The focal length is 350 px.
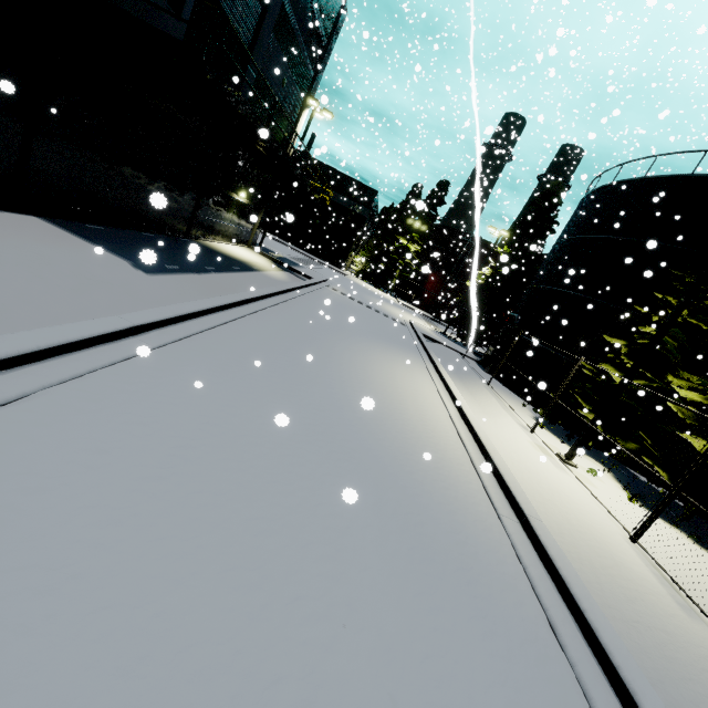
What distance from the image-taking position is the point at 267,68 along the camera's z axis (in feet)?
53.5

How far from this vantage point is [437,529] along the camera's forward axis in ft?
16.4

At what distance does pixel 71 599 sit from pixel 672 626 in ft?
25.7

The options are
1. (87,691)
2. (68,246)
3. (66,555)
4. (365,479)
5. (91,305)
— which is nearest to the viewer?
(87,691)

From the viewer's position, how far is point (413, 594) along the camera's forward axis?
373 centimetres

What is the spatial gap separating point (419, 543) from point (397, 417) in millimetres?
3849

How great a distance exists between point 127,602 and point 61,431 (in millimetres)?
1959

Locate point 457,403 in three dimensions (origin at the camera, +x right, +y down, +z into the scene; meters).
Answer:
(2.91, 1.39, 9.96)

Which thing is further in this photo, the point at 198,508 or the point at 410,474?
the point at 410,474

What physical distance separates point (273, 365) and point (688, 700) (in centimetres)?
784

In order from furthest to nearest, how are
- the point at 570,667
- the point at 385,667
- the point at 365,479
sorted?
1. the point at 365,479
2. the point at 570,667
3. the point at 385,667

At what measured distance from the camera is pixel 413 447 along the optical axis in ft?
23.5

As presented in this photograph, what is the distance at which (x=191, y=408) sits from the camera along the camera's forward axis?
4895mm

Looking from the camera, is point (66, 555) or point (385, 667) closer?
point (66, 555)

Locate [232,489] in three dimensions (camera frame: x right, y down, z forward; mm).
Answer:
(-1337, 1495, 3906)

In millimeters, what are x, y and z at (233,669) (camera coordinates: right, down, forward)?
(-827, 2176, 2439)

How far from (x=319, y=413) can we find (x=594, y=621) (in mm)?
4741

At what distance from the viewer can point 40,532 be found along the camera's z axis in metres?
2.65

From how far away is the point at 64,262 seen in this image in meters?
7.23

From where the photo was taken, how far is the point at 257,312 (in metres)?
10.9

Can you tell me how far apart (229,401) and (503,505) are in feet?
17.1

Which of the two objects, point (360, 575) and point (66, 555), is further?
point (360, 575)

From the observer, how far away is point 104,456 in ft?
11.6
